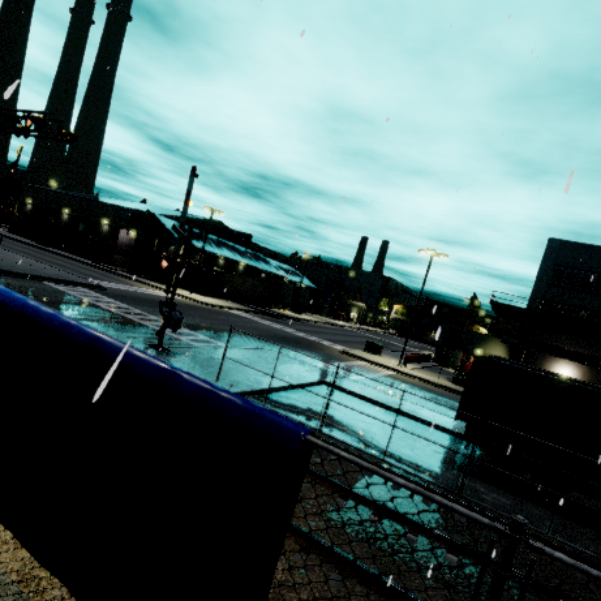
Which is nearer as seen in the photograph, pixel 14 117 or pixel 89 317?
pixel 89 317

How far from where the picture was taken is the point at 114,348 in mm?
3250

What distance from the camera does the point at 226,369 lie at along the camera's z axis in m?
16.6

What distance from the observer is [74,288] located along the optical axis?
28692mm

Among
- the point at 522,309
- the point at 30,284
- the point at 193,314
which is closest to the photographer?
the point at 30,284

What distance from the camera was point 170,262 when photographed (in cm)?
1681

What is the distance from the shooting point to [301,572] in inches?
227

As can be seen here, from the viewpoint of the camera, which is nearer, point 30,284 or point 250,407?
point 250,407

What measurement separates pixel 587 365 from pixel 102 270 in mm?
50361

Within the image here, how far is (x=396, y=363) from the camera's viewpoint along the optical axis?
122 feet

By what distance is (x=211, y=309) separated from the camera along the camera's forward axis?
40.5 metres

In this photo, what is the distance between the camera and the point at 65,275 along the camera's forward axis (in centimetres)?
3222

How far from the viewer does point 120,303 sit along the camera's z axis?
28071mm

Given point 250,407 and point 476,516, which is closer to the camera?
point 476,516

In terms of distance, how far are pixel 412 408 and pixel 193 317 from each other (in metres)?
18.2

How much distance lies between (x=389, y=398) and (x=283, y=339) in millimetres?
14316

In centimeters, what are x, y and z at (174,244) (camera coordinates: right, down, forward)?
(-510, -221, 1694)

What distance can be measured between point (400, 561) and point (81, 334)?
647 centimetres

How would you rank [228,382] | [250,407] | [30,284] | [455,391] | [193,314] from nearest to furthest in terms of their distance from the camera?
[250,407], [228,382], [30,284], [455,391], [193,314]

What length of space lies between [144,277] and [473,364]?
45.6 metres

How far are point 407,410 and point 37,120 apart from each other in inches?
870

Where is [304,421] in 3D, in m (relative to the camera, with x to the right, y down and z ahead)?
(0.12, 3.93, 13.24)

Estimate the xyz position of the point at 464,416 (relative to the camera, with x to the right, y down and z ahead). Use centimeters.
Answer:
(623, 444, 1563)
